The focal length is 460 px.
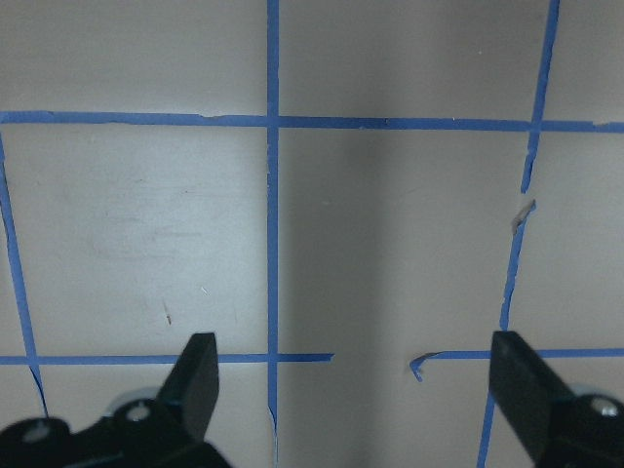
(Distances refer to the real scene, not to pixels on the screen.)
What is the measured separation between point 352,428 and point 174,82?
0.390m

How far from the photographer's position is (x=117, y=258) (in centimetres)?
42.3

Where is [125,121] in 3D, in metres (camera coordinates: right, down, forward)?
(-0.166, -0.095, 0.388)

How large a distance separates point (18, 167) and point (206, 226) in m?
0.167

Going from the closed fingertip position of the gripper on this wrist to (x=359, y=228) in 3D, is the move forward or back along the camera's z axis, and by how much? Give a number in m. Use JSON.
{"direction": "forward", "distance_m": 0.270}

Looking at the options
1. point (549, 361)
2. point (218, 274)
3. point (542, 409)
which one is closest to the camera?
point (542, 409)

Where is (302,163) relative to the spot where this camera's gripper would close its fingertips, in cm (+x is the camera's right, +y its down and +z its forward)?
(-2.7, -10.1, 24.9)

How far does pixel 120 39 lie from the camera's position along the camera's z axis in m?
0.370

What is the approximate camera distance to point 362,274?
0.443 meters

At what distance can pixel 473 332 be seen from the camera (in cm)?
47.0

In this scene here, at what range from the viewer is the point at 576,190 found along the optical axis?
432mm

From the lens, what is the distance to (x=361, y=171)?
41.3cm

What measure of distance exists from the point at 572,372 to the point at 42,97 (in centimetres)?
58.1

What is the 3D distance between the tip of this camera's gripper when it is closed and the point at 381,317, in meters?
0.306

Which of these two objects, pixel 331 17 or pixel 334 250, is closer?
pixel 331 17

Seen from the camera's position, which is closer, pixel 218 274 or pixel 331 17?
pixel 331 17

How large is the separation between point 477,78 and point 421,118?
0.058m

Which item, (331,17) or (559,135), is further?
(559,135)

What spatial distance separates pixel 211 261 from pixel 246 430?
0.194 meters

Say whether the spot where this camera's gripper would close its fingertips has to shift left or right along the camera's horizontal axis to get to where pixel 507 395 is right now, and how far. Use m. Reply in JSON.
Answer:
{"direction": "right", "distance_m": 0.042}

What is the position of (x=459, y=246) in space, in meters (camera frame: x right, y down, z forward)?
(0.135, 0.013, 0.441)

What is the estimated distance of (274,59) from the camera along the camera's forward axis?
0.382 meters

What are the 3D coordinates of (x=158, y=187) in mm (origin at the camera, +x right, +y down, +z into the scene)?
(-144, -40, 406)

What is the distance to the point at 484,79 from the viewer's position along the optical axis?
397mm

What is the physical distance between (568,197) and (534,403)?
0.377 meters

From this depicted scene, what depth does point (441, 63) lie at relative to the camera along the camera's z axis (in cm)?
39.1

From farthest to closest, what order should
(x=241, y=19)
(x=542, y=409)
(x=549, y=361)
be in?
(x=549, y=361)
(x=241, y=19)
(x=542, y=409)
